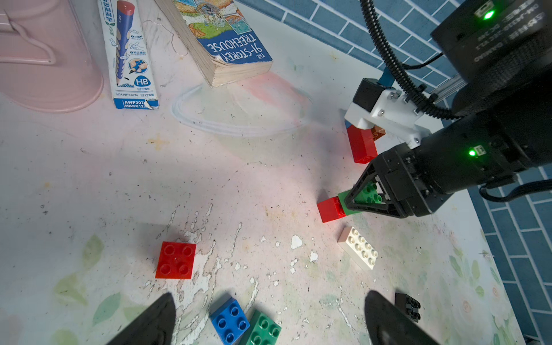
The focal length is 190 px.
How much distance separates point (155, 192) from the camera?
233 mm

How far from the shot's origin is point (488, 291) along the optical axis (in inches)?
18.49

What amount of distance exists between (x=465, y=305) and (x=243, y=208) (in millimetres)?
526

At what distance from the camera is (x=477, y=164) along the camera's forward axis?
15.0cm

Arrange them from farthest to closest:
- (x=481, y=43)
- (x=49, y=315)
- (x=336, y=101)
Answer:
1. (x=336, y=101)
2. (x=49, y=315)
3. (x=481, y=43)

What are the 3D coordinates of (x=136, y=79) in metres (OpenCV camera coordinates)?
(-0.171, -0.126, 0.249)

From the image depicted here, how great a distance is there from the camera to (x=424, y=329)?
0.34m

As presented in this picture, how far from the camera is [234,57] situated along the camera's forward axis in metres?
0.30

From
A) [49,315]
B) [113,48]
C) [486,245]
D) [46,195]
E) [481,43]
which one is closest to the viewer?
[481,43]

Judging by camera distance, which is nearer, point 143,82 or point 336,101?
point 143,82

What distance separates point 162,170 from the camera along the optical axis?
242 millimetres

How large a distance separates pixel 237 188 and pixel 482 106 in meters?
0.24

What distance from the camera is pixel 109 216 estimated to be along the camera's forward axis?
0.21 m

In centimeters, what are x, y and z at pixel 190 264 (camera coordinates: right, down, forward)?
(-7.9, 7.4, 19.2)

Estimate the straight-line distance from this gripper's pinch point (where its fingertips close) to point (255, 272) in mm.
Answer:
166

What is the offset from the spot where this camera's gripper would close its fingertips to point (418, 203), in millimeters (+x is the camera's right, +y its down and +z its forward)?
(131, -35, 75)

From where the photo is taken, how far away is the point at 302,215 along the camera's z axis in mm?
306

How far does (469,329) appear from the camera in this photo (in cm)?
39.7

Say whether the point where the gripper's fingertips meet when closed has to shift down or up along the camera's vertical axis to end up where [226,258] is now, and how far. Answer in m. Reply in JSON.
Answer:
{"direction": "down", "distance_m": 0.036}

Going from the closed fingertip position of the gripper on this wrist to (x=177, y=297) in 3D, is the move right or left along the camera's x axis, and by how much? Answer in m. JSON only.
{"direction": "left", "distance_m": 0.100}

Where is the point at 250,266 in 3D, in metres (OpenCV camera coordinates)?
(-0.025, 0.099, 0.250)

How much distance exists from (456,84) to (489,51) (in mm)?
770

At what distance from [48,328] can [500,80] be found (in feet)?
1.23

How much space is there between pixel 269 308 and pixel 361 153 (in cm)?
30.7

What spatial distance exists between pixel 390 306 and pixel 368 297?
0.01 m

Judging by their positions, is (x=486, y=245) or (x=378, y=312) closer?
(x=378, y=312)
